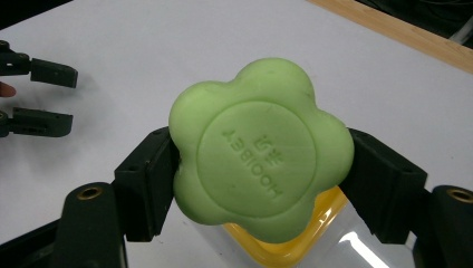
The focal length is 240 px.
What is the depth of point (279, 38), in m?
0.313
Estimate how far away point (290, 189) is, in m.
0.075
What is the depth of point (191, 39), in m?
0.319
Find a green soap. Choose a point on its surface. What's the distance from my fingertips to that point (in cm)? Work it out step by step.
Where the fingertips would meet: at (255, 148), depth: about 11.2 cm
Green soap: at (264, 147), depth: about 7.3 cm
Forward = object depth - fingertip depth = 7.3 - 11.2 = -3.9 cm
Right of the fingertips: about 0.0 cm
Down from the fingertips: about -0.2 cm
Straight-line distance = sqrt(forward^2 + right^2 + down^2) = sqrt((-3.9)^2 + 0.0^2 + (-0.2)^2) = 3.9 cm
